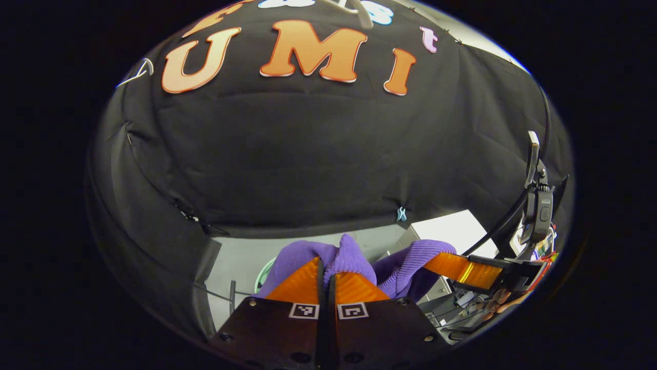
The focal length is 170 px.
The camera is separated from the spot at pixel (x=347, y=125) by 62 centimetres.
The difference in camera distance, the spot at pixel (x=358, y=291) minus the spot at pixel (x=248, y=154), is -51 centimetres.
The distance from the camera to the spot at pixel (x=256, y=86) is 42 centimetres.
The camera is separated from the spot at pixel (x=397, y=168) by 85 centimetres.
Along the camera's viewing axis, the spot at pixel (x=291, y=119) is 55 centimetres out.
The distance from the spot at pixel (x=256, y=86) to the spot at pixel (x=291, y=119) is 20 centimetres.
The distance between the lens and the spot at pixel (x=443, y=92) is 55 centimetres.
